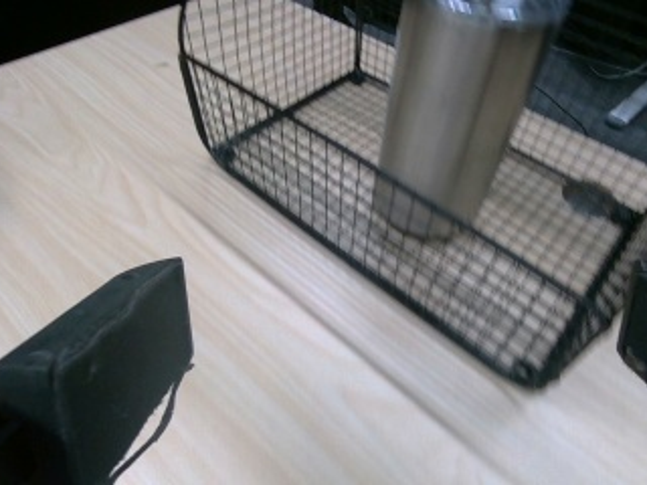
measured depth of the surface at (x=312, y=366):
279 millimetres
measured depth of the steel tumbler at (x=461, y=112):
268 millimetres
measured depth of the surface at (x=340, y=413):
260 millimetres
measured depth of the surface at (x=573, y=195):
372 millimetres
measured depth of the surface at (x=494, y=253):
331 millimetres
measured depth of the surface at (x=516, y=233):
346 millimetres
